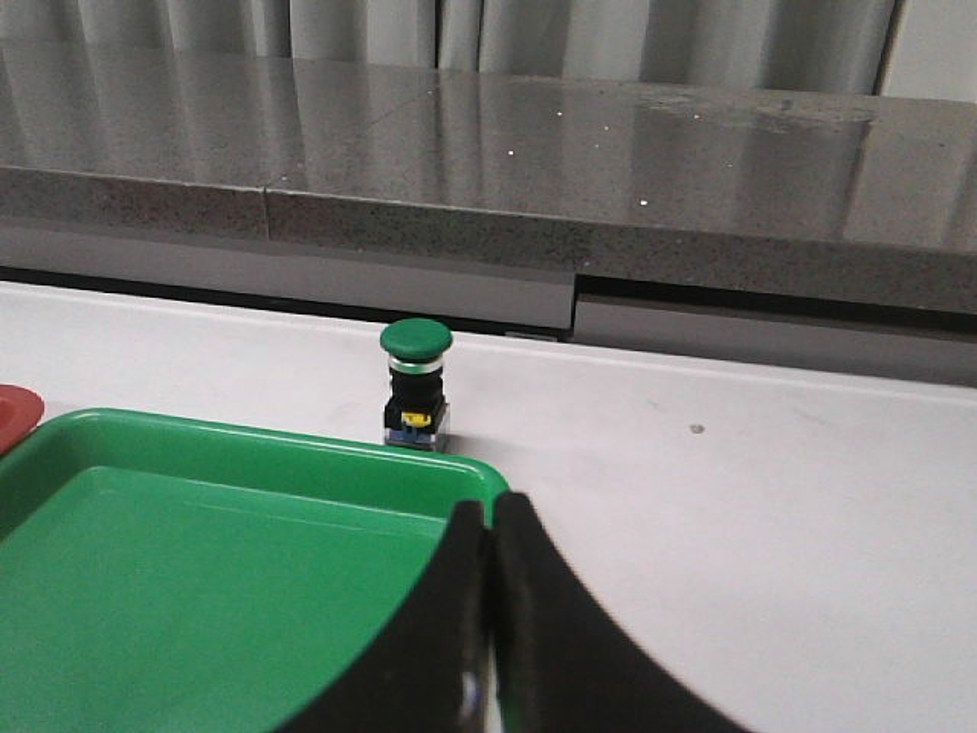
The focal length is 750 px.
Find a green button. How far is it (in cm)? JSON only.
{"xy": [415, 339], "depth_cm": 39.1}
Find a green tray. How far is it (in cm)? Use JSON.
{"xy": [199, 571], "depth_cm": 34.4}
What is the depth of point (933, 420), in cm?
48.0
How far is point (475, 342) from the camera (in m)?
0.55
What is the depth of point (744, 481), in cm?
41.8
